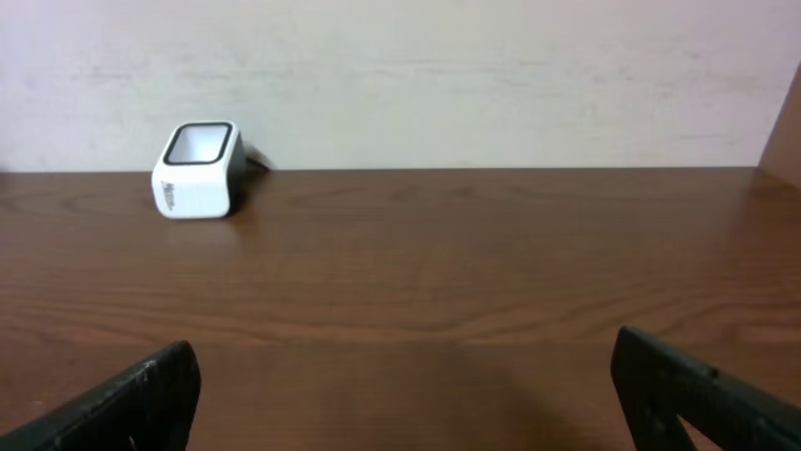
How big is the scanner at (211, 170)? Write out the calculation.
Real span: about 10.4 cm
Edge pixels: (153, 170), (244, 170)
Span in the image = 244 - 153 = 91 px
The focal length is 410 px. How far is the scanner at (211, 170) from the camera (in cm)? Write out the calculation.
Depth = focal length * real span / span in the image = 410 * 10.4 / 91 = 46.9 cm
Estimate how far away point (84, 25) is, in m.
0.515
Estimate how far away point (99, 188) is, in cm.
56.1
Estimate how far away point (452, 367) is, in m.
0.293
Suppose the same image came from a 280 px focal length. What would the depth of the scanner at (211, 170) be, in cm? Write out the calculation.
Depth = focal length * real span / span in the image = 280 * 10.4 / 91 = 32.0 cm
